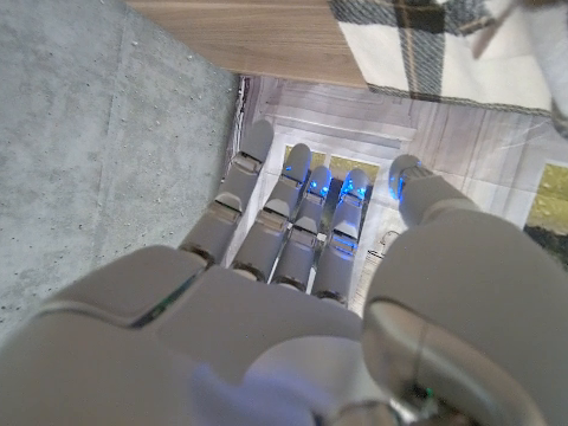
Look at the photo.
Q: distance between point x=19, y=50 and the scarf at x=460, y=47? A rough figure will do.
45 cm

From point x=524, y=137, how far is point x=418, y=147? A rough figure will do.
12 cm

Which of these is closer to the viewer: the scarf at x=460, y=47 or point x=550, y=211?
the scarf at x=460, y=47

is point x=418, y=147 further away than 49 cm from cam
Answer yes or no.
no

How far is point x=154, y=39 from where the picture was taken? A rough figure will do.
42 cm

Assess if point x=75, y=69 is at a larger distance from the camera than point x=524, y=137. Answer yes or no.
yes

